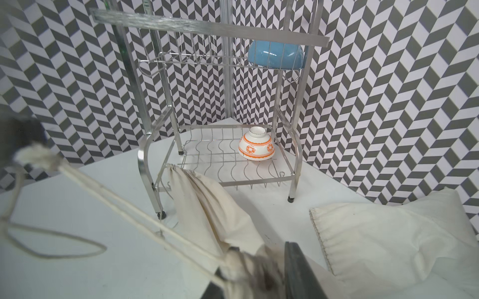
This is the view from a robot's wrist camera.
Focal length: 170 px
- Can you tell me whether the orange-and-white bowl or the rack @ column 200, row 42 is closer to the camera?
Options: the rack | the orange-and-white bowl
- the orange-and-white bowl
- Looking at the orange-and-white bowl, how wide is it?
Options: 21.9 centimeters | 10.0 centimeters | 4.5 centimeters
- 10.0 centimeters
